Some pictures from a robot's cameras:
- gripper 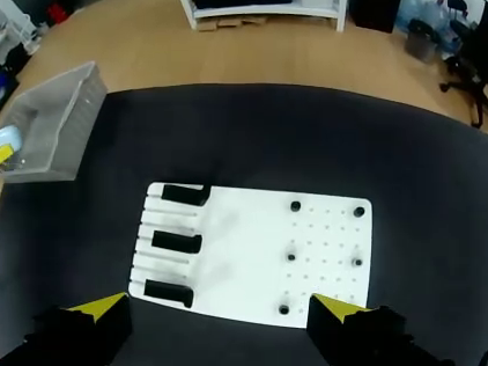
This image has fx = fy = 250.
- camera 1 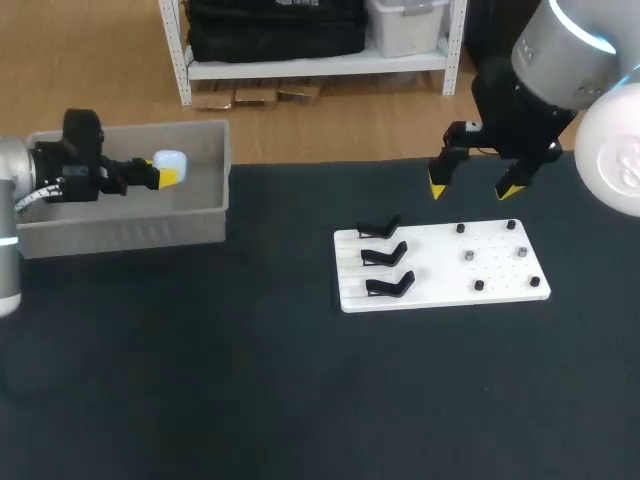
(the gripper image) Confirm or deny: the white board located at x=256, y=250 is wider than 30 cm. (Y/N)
N

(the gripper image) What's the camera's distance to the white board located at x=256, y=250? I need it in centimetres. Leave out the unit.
28.4

